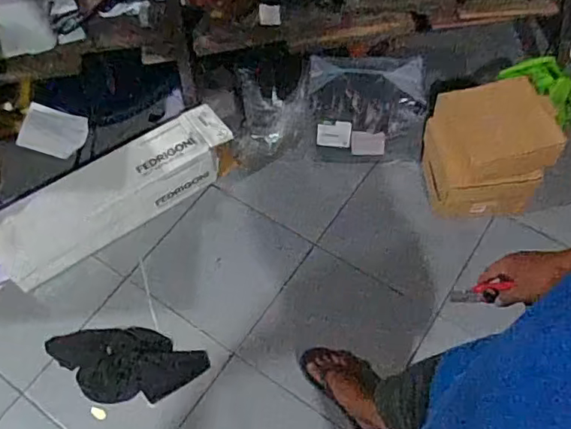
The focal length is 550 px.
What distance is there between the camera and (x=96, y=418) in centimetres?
139.8

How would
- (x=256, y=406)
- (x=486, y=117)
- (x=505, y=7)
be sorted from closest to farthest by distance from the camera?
1. (x=256, y=406)
2. (x=486, y=117)
3. (x=505, y=7)

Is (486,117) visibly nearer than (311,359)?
No

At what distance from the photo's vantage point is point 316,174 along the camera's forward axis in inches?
69.28

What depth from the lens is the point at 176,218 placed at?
1.675 meters

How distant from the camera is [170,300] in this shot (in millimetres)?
1581

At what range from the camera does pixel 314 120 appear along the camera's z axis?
5.645 feet

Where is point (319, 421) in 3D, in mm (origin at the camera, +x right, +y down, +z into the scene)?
(85, 513, 1356)

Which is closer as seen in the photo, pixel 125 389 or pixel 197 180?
pixel 125 389

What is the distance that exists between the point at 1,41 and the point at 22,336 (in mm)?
864

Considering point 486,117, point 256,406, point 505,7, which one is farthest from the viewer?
point 505,7

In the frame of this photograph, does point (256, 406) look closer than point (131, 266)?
Yes

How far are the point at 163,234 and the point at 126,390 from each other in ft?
1.514

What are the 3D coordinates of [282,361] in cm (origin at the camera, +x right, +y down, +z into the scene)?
(-0.9, 38.2, 141.7)

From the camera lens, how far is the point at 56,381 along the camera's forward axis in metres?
1.450

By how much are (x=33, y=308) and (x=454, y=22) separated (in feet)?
5.219

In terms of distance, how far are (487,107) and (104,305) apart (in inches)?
48.65

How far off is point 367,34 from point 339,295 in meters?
0.829

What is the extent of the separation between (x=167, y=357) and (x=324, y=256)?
54.5 cm

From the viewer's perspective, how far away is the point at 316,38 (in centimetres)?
172.2

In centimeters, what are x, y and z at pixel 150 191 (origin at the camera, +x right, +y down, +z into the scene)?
(-40.3, -6.8, 163.0)

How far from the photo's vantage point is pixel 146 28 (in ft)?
5.699

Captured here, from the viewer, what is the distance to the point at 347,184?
1.769 meters
